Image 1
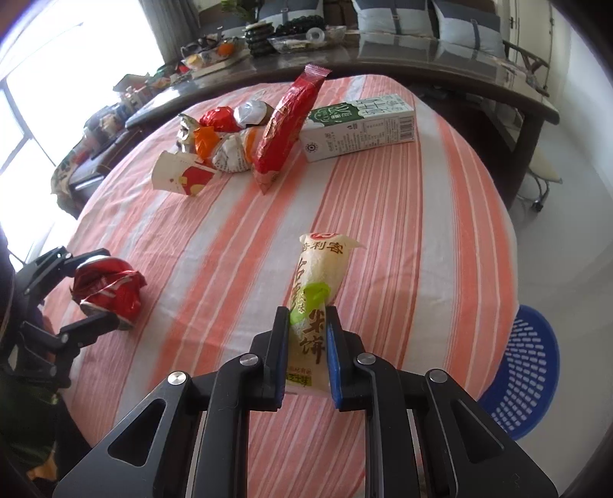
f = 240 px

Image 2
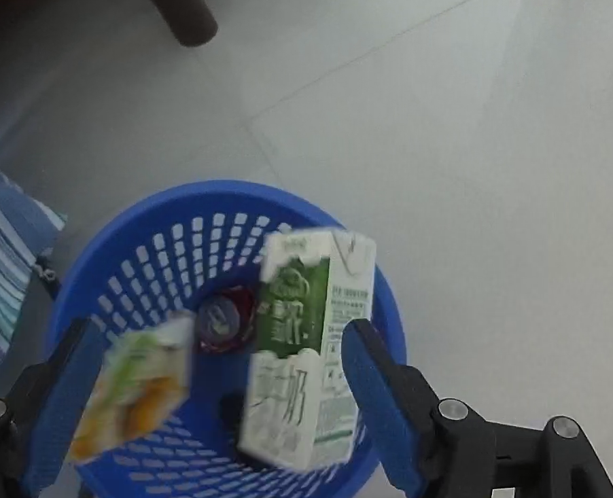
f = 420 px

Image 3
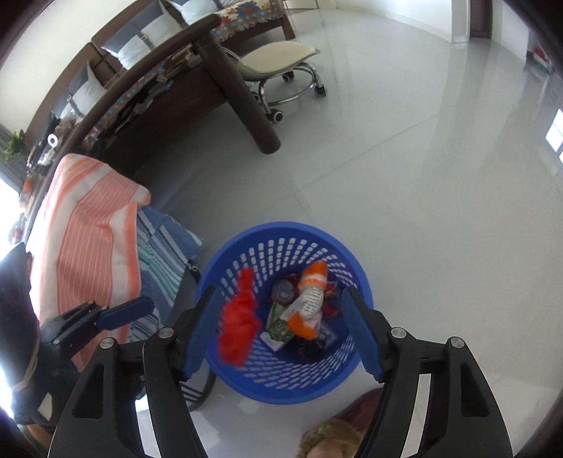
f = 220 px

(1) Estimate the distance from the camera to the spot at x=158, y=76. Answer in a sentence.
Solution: The distance between the lens and the spot at x=158, y=76 is 64 cm.
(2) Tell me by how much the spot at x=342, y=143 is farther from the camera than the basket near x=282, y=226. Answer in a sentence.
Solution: Relative to the basket near x=282, y=226, the spot at x=342, y=143 is further back by 32 cm.
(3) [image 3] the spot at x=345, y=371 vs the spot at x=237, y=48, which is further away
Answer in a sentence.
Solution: Seen from the camera, of the spot at x=345, y=371 and the spot at x=237, y=48 the further one is the spot at x=237, y=48.
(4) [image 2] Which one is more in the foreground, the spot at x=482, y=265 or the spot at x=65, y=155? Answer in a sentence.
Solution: Comparing the spot at x=482, y=265 with the spot at x=65, y=155, the nearer to the camera is the spot at x=482, y=265.
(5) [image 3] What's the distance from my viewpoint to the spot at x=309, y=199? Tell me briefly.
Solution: The spot at x=309, y=199 sits 59 cm from the camera.
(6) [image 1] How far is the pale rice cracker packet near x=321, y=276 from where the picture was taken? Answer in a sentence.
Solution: The pale rice cracker packet near x=321, y=276 lies at roughly 11 cm from the camera.
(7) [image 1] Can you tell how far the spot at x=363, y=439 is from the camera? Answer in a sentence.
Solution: Judging by eye, the spot at x=363, y=439 is 10 cm from the camera.
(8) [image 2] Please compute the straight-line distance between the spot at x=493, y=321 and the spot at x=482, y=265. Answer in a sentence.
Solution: The Euclidean distance from the spot at x=493, y=321 to the spot at x=482, y=265 measures 7 cm.
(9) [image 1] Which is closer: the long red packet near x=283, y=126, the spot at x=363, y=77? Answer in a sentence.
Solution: Measured from the camera, the closer of the long red packet near x=283, y=126 and the spot at x=363, y=77 is the long red packet near x=283, y=126.
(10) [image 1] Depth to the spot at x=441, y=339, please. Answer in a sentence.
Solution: Along the camera's viewing axis, the spot at x=441, y=339 is 12 cm out.
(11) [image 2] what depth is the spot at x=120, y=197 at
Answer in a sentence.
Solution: Looking through the camera, the spot at x=120, y=197 is about 57 cm away.
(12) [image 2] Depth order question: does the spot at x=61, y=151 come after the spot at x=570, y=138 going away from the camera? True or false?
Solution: True
